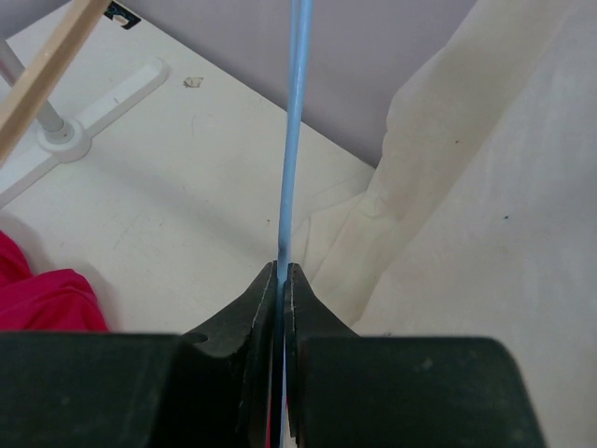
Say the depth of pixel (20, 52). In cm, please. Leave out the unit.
55.6
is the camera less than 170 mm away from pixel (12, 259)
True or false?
false
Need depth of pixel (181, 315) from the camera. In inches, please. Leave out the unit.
17.3
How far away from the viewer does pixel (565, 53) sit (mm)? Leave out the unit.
179
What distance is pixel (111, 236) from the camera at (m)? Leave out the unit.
0.466
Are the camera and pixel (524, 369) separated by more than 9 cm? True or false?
true
